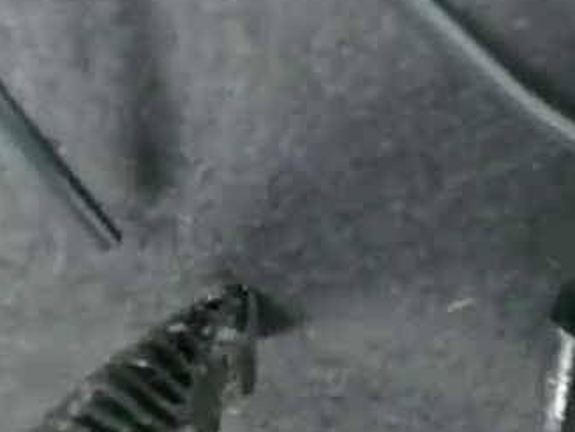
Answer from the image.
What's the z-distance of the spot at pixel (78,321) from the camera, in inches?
4.7 inches
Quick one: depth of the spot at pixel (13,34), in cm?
9.1 centimetres
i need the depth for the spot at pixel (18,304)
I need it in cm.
11.8 centimetres
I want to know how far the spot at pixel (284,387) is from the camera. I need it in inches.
5.0 inches
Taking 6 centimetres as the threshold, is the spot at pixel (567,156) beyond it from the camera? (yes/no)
yes
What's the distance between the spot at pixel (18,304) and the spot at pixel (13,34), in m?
0.044 metres
